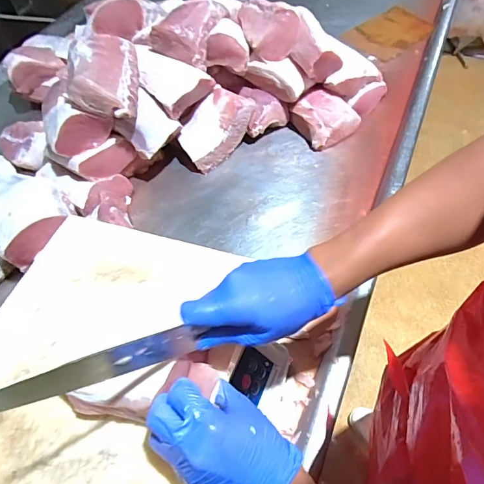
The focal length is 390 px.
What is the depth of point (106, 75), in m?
0.697
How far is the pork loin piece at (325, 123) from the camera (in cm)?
85.2
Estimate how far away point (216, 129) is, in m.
0.803
